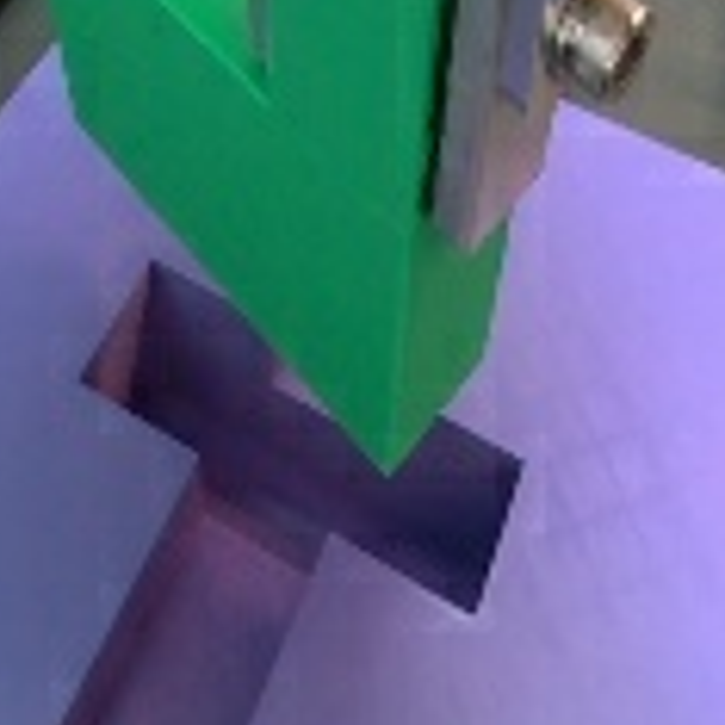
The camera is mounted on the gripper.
Depth of pixel (381,83) from the viewer (mm)? No need to be exact. Leave out the unit.
128
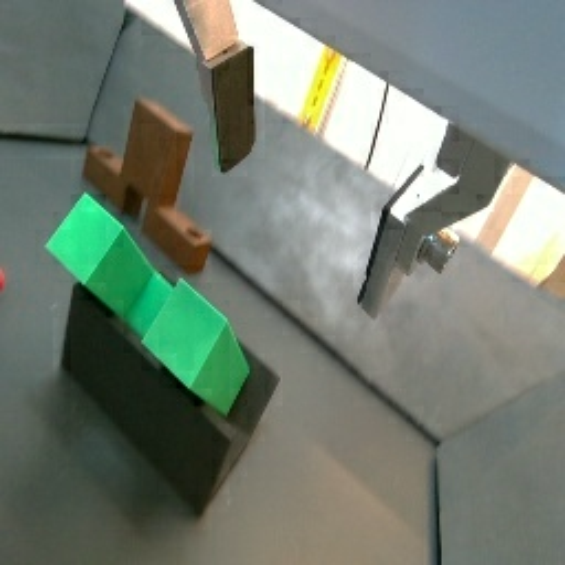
Depth of pixel (477,160) from the viewer (mm)? No need to be exact. Leave out the unit.
85
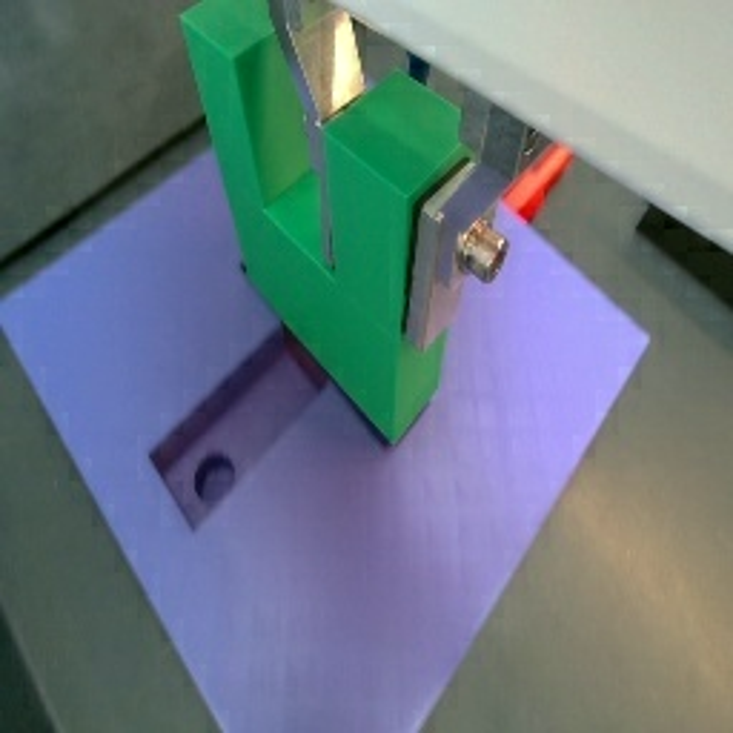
Depth of pixel (216,416) from the viewer (mm)? No need to be exact. Leave out the unit.
214
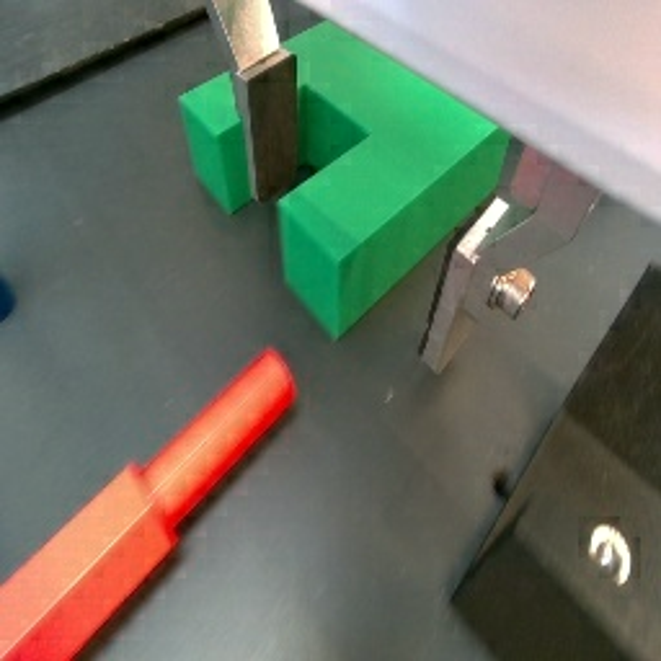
Depth of pixel (140,497) from the viewer (mm)? No need to be exact. Leave out the unit.
100
